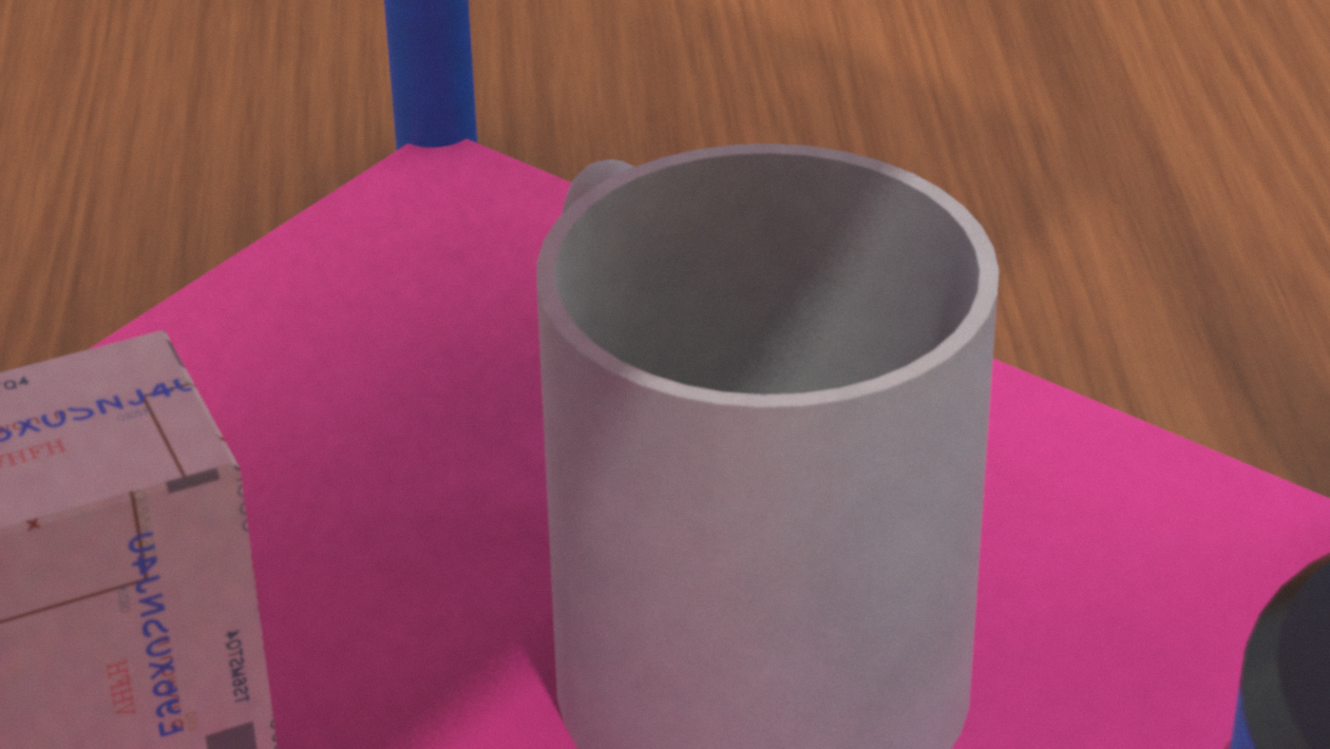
What's the range from the camera to the mug at <765, 502>?
[A] 0.267m
[B] 0.165m
[C] 0.697m
[D] 0.431m
D
Of the two, point <1305, 570> and point <1092, 39>, which is closest to the camera?
[A] point <1092, 39>
[B] point <1305, 570>
B
Please tell me the depth of point <1237, 627> as seen from the camera.
[A] 1.983m
[B] 1.008m
[C] 0.512m
[D] 3.902m
C
Please report the distance between the lens and point <987, 551>.
[A] 0.254m
[B] 1.104m
[C] 0.530m
[D] 0.122m
C
Tell me the distance from the camera to point <493, 32>.
[A] 2.304m
[B] 0.707m
[C] 1.276m
[D] 0.392m
B
distance from camera to point <1160, 143>?
[A] 1.337m
[B] 0.661m
[C] 0.327m
B
What's the depth of point <1036, 634> in this frame?
[A] 0.339m
[B] 0.511m
B
